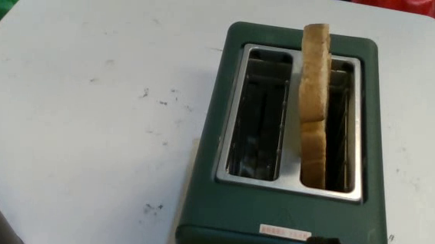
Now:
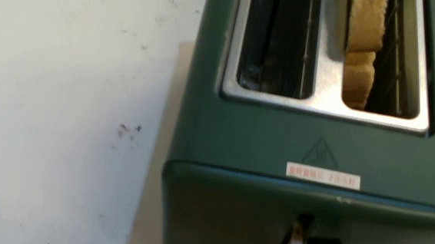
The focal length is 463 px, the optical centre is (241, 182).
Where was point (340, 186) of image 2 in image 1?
[297, 239]
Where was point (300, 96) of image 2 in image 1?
[273, 178]
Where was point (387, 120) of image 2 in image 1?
[332, 194]
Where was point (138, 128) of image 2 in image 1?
[160, 206]
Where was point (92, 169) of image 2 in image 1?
[124, 240]
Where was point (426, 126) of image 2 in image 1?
[359, 197]
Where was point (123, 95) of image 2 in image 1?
[148, 181]
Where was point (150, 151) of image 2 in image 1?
[169, 224]
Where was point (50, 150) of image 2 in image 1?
[91, 226]
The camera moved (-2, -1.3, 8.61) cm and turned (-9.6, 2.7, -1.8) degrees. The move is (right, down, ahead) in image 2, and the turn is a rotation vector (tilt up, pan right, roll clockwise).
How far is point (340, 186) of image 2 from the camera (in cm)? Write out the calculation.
In image 1: (297, 239)
Lens distortion: small
Corrected for the turn = (297, 239) rotated by (9.6, -2.7, 1.8) degrees = (274, 162)
Shift in x = 274 - 340 = -66 px
Pixels from centre = 274 - 241 = 33 px
Depth = (focal length * move right - pixels from centre * move ahead) / shift = (463 * (-2) - 33 * 8.61) / (-66) = (-926 - 284.13) / (-66) = -1210.13 / (-66) = 18.3 cm
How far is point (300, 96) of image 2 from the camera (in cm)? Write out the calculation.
In image 1: (273, 178)
Lens distortion: small
Corrected for the turn = (273, 178) rotated by (9.6, -2.7, 1.8) degrees = (253, 100)
Shift in x = 253 - 300 = -47 px
Pixels from centre = 253 - 241 = 12 px
Depth = (focal length * move right - pixels from centre * move ahead) / shift = (463 * (-2) - 12 * 8.61) / (-47) = (-926 - 103.32) / (-47) = -1029.32 / (-47) = 21.9 cm
